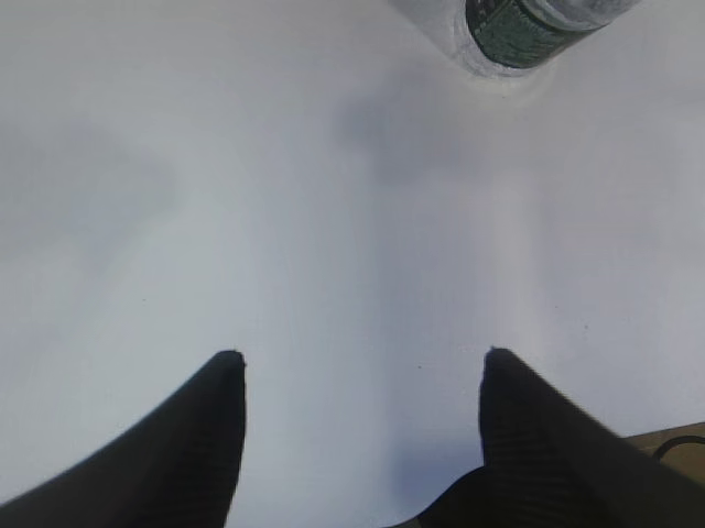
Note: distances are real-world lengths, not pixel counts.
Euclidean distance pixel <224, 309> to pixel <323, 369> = 0.062 metres
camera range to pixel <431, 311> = 0.298 metres
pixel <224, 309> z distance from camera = 0.284 metres
